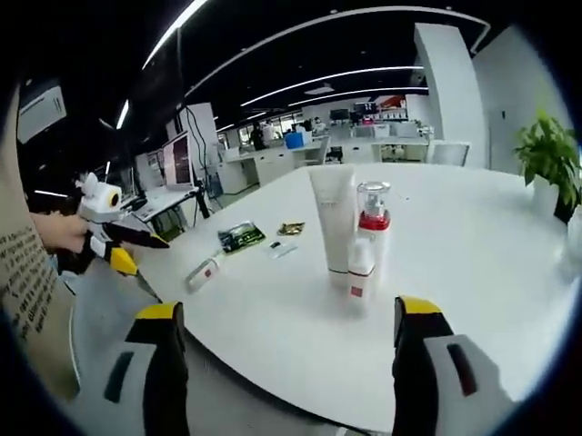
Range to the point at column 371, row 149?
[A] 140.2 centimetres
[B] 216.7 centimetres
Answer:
B
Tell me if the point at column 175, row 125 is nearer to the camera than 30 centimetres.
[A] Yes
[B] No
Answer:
B
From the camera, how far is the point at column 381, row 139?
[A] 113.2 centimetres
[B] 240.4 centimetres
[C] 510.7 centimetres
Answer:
B
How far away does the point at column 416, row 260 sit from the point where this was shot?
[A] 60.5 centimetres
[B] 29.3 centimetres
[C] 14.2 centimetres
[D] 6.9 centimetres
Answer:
B
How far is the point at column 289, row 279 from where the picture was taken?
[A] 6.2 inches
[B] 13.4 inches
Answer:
B
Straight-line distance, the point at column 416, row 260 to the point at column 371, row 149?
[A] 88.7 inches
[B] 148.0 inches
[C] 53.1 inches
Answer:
A
